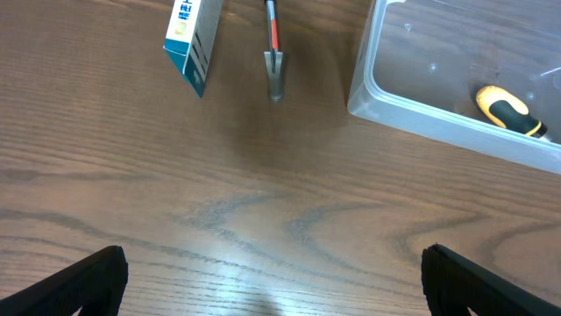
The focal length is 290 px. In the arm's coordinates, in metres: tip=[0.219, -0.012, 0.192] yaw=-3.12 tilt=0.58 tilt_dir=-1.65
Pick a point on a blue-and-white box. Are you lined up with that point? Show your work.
Blue-and-white box: at (195, 13)
Where the gripper would land: (268, 214)
Error right in the picture ~ -0.065 m
Error up in the picture ~ 0.169 m
Picture right, in the arm's axes = (cos(yaw), sin(yaw)) = (cos(-3.12), sin(-3.12)) = (-1.000, -0.022)
Picture up, in the arm's axes = (-sin(yaw), cos(yaw)) = (0.022, -1.000)
Move = error right * picture right + error up * picture up = -0.065 * (-1.000, -0.022) + 0.169 * (0.022, -1.000) = (0.069, -0.168) m
Target = tip + move = (0.219, -0.012) + (0.069, -0.168) = (0.288, -0.180) m
Distance to move = sqrt(0.069**2 + (-0.168)**2) = 0.182 m
Lined up (within 0.02 m)? 0.182 >= 0.02, so no
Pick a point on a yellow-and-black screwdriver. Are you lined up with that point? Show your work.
Yellow-and-black screwdriver: at (503, 108)
Where the gripper would land: (268, 214)
Error right in the picture ~ 0.243 m
Error up in the picture ~ 0.113 m
Picture right, in the arm's axes = (cos(yaw), sin(yaw)) = (cos(-3.12), sin(-3.12)) = (-1.000, -0.022)
Picture up, in the arm's axes = (-sin(yaw), cos(yaw)) = (0.022, -1.000)
Move = error right * picture right + error up * picture up = 0.243 * (-1.000, -0.022) + 0.113 * (0.022, -1.000) = (-0.241, -0.118) m
Target = tip + move = (0.219, -0.012) + (-0.241, -0.118) = (-0.022, -0.130) m
Distance to move = sqrt((-0.241)**2 + (-0.118)**2) = 0.268 m
Lined up (within 0.02 m)? 0.268 >= 0.02, so no
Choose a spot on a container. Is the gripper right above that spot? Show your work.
Container: at (444, 47)
Where the gripper would land: (268, 214)
Error right in the picture ~ 0.200 m
Error up in the picture ~ 0.191 m
Picture right, in the arm's axes = (cos(yaw), sin(yaw)) = (cos(-3.12), sin(-3.12)) = (-1.000, -0.022)
Picture up, in the arm's axes = (-sin(yaw), cos(yaw)) = (0.022, -1.000)
Move = error right * picture right + error up * picture up = 0.200 * (-1.000, -0.022) + 0.191 * (0.022, -1.000) = (-0.196, -0.195) m
Target = tip + move = (0.219, -0.012) + (-0.196, -0.195) = (0.023, -0.207) m
Distance to move = sqrt((-0.196)**2 + (-0.195)**2) = 0.276 m
Lined up (within 0.02 m)? 0.276 >= 0.02, so no
